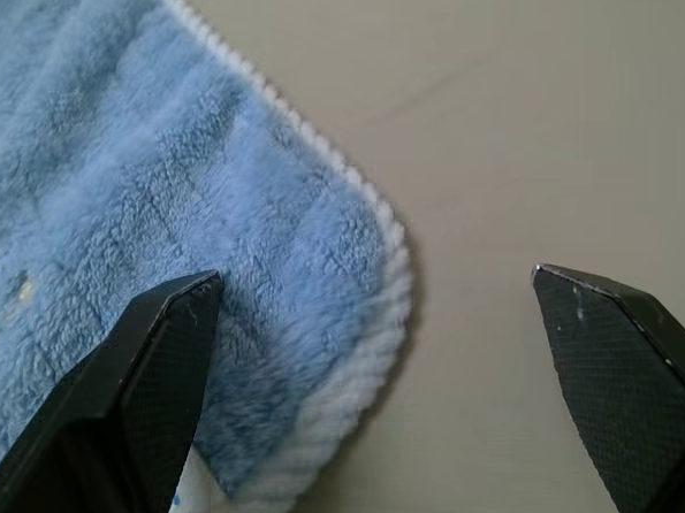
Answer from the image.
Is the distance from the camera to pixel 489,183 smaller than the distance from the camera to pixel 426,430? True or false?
False.
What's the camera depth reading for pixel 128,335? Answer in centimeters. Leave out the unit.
6.7
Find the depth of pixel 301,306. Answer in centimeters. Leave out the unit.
9.6
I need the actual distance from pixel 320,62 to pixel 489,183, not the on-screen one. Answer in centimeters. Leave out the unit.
6.1
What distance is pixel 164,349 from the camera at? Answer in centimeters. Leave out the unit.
6.8
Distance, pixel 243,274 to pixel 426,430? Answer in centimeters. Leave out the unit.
5.0
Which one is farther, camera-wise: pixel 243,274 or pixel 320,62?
pixel 320,62
